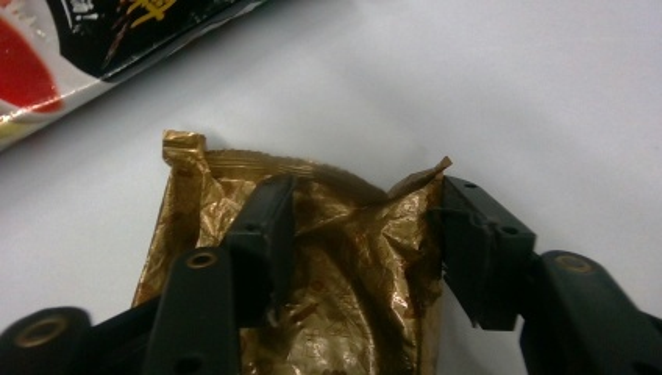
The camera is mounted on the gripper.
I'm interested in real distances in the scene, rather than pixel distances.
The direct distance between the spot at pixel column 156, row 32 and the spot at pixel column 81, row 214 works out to 66 mm.
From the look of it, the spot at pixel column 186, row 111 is 124 mm from the camera.
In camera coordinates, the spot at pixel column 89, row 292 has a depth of 108 mm.
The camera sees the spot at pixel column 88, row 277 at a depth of 110 mm.
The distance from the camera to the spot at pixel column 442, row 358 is 100 mm.
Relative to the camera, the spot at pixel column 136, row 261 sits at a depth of 110 mm.
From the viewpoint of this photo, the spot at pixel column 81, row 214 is 115 mm away.
